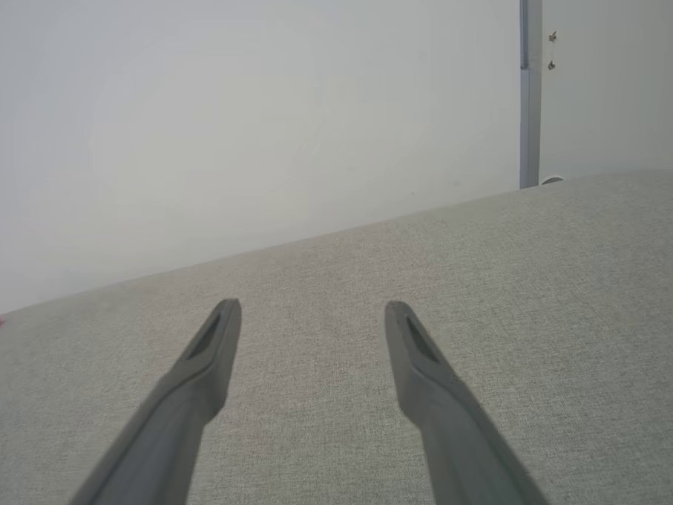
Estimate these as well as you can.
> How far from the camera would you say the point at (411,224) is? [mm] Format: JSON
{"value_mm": 411}
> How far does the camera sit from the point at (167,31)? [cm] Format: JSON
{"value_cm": 45.8}
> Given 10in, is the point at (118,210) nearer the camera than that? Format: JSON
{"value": false}
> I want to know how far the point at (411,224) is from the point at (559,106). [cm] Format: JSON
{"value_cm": 37.7}
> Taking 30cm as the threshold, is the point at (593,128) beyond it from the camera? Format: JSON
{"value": true}
